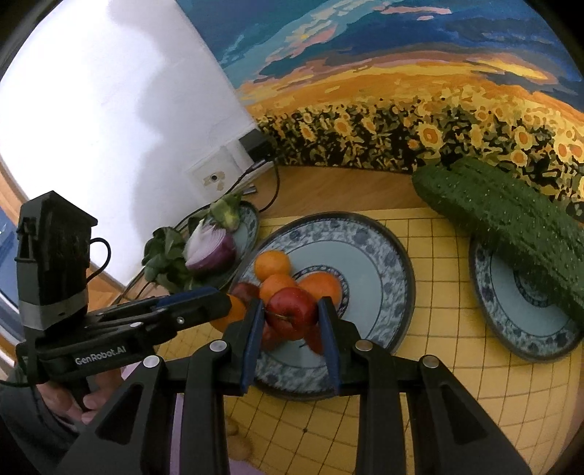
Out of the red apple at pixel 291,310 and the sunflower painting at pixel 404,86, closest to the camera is the red apple.
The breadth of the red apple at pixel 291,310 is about 0.026 m.
